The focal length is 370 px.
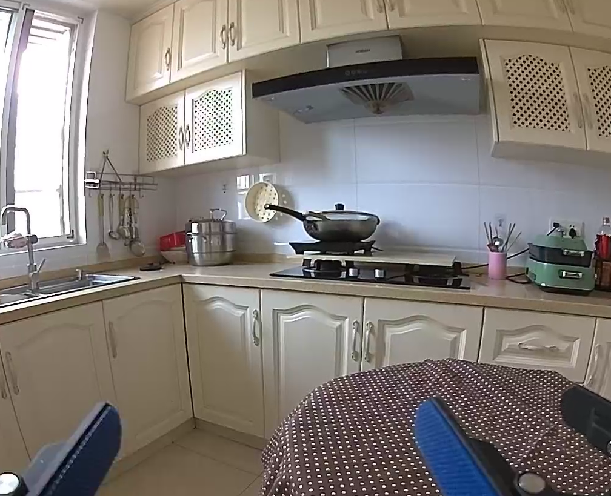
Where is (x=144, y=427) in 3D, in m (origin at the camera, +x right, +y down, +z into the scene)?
(-0.669, 0.743, 1.324)

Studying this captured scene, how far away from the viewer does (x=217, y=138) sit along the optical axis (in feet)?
5.80

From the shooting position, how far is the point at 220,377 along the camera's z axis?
1524 mm

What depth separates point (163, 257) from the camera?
2111 mm

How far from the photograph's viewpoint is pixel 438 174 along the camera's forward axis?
1.63m

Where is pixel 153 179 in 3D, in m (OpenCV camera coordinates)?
(-0.898, -0.433, 2.096)

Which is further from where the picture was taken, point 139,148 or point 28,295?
point 139,148

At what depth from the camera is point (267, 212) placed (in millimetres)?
1980

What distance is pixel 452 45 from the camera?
1302 millimetres

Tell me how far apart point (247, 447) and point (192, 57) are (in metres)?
1.91

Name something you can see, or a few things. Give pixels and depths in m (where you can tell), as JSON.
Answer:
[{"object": "wok", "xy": [339, 226], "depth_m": 1.487}, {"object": "sink", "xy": [45, 290]}]

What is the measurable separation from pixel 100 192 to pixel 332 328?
141.0cm

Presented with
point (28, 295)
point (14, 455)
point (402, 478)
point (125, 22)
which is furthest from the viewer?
point (125, 22)

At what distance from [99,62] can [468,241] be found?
2131mm

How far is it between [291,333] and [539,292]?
91.9cm

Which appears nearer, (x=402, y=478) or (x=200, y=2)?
(x=402, y=478)

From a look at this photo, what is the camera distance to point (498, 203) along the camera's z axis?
1513 mm

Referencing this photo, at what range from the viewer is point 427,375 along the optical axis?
66.9 centimetres
